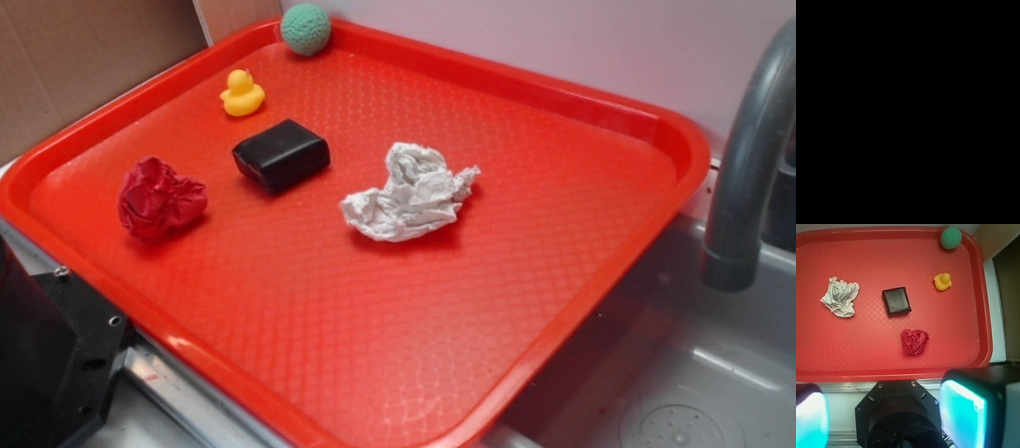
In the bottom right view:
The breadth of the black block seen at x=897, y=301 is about 4.1 cm.
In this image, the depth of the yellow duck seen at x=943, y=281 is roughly 27.5 cm.
